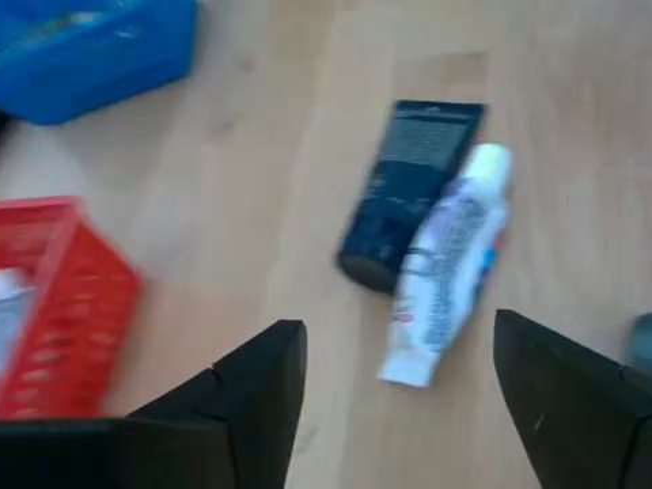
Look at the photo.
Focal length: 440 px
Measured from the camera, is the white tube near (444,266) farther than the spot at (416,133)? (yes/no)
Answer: No
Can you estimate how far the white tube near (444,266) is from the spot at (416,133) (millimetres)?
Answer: 70
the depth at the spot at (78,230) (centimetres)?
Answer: 18.8
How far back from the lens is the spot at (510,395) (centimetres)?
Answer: 9.3
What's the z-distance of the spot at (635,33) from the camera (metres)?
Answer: 0.190
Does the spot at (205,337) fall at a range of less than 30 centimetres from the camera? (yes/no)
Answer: Yes
